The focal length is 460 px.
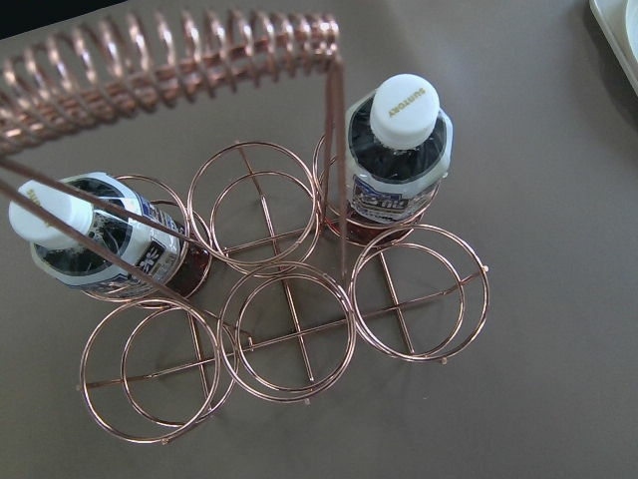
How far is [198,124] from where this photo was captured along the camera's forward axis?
0.44 m

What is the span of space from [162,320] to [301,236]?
139 mm

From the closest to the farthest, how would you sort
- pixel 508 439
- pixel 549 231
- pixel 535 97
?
pixel 508 439 < pixel 549 231 < pixel 535 97

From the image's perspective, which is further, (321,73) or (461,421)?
(321,73)

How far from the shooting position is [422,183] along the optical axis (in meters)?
0.25

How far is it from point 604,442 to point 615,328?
0.09 m

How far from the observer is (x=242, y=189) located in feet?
1.39

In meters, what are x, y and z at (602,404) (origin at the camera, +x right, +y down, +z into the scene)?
(0.227, 0.130, 0.370)

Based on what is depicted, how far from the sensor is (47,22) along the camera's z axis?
18.71 inches

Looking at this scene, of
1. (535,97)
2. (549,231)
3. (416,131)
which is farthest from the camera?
(535,97)

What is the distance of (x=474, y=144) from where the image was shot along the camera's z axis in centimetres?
42.7

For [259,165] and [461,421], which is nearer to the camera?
[461,421]

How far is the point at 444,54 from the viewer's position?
1.477 feet

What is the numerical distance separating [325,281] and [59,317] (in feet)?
0.76

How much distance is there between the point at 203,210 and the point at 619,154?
381mm

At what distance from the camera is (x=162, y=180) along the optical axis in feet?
1.40

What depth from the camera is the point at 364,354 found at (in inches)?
15.14

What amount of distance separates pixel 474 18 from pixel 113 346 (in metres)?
0.46

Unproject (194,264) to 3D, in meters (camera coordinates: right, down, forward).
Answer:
(-0.095, 0.017, 0.352)

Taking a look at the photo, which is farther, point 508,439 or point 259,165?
point 259,165

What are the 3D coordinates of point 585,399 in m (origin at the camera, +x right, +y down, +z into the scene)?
(0.214, 0.126, 0.371)

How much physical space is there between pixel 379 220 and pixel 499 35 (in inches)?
11.02

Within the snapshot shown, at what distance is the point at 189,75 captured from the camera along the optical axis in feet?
0.38
